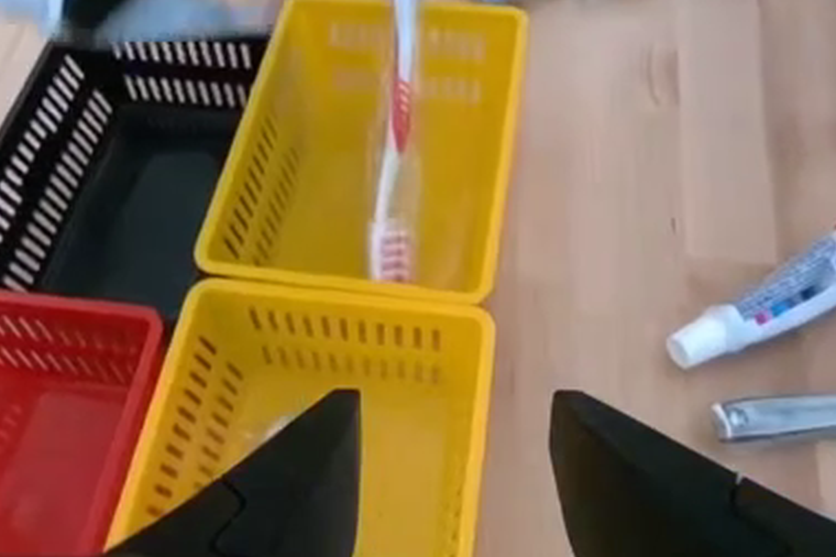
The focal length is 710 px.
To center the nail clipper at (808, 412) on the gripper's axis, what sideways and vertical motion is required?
In the gripper's frame, pointing the fingers straight at the nail clipper at (808, 412) calls for a shift of 15.0 centimetres right and 7.8 centimetres down.

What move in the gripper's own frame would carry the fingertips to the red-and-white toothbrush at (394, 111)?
Shift 1.1 centimetres left, 2.9 centimetres up and 21.8 centimetres forward.

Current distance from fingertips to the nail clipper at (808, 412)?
I estimate 22.5 centimetres.

